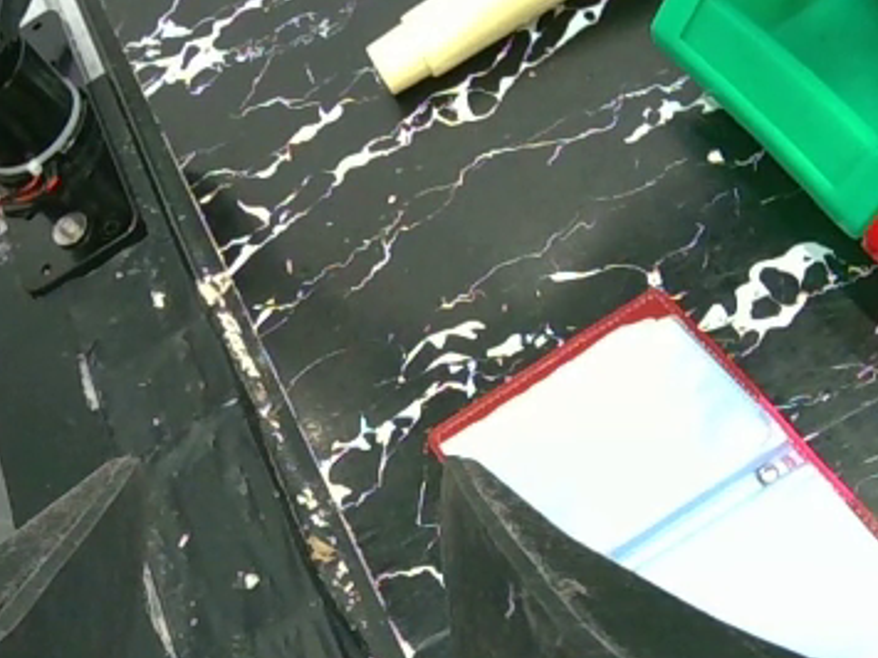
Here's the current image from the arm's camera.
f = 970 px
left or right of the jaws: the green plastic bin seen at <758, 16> Right, as far as I can tell.
